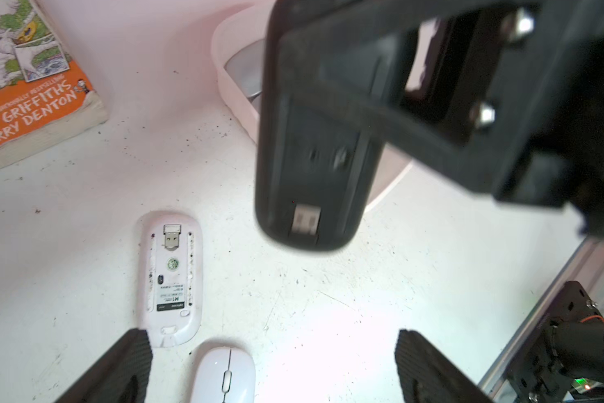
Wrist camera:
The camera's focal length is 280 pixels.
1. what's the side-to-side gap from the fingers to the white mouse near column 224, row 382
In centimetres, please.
5.1 cm left
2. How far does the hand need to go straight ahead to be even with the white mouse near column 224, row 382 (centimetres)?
8.5 cm
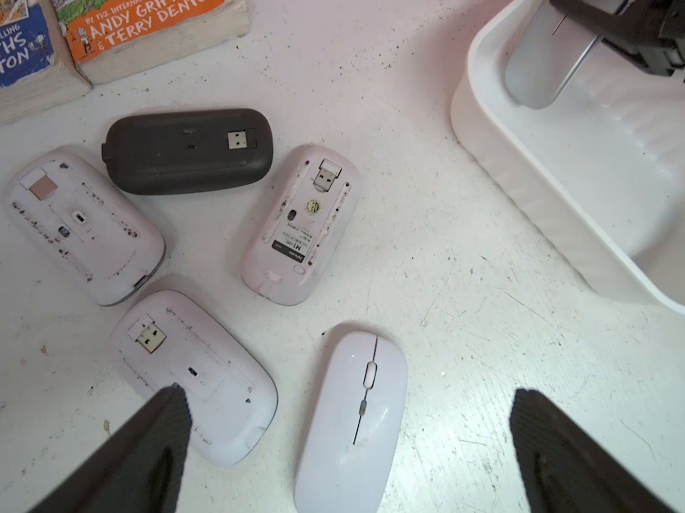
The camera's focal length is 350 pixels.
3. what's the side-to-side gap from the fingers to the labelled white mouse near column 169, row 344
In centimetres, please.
11.9 cm left
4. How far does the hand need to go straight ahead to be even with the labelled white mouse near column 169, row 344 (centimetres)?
9.8 cm
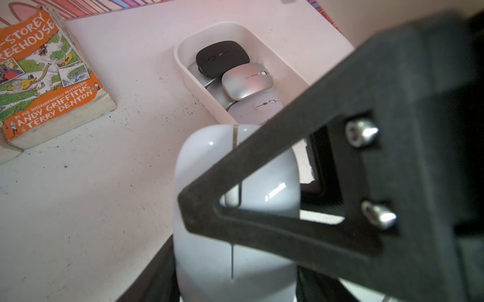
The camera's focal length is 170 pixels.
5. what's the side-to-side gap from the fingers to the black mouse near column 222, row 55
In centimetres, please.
3.7 cm left
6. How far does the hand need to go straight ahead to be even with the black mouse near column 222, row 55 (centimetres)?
28.8 cm
